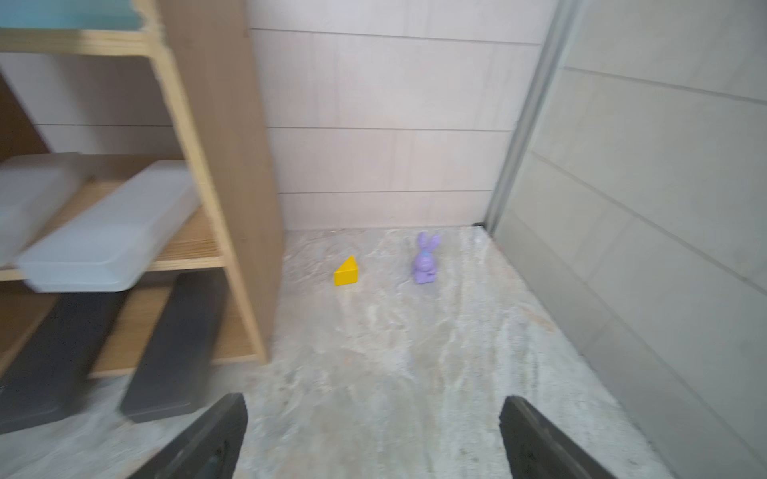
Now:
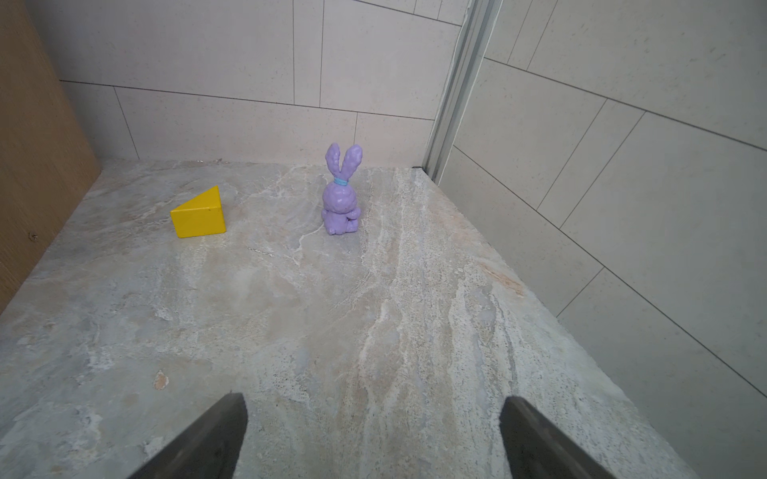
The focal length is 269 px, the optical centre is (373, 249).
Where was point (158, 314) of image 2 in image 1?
[336, 328]
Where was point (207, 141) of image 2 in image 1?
[336, 217]
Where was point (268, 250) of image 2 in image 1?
[382, 293]
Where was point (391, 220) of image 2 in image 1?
[457, 272]
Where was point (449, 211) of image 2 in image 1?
[502, 263]
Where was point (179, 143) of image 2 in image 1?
[321, 220]
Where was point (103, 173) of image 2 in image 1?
[285, 241]
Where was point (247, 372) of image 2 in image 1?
[383, 361]
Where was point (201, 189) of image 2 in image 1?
[338, 251]
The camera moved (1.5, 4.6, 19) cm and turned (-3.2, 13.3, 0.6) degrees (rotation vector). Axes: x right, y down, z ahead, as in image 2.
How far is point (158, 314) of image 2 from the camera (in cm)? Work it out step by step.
Match in image 1: (336, 328)
Lens distortion: small
Corrected for the turn = (336, 328) rotated by (3.2, -13.3, -0.6) degrees = (271, 317)
Disparity in x = 271 - 158 = 113 px
Pixels from centre = 271 - 373 = -102 px
Depth = (focal length * move right - pixels from centre * move ahead) / disparity = (269 * 1.5 - (-102) * 19) / 113 = (403.5 - (-1938)) / 113 = 2341.5 / 113 = 20.7 cm
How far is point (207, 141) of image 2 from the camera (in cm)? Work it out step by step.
Match in image 1: (336, 217)
Lens distortion: small
Corrected for the turn = (336, 217) rotated by (3.2, -13.3, -0.6) degrees = (268, 200)
Disparity in x = 268 - 207 = 61 px
Pixels from centre = 268 - 373 = -105 px
Depth = (focal length * move right - pixels from centre * move ahead) / disparity = (269 * 1.5 - (-105) * 19) / 61 = (403.5 - (-1995)) / 61 = 2398.5 / 61 = 39.3 cm
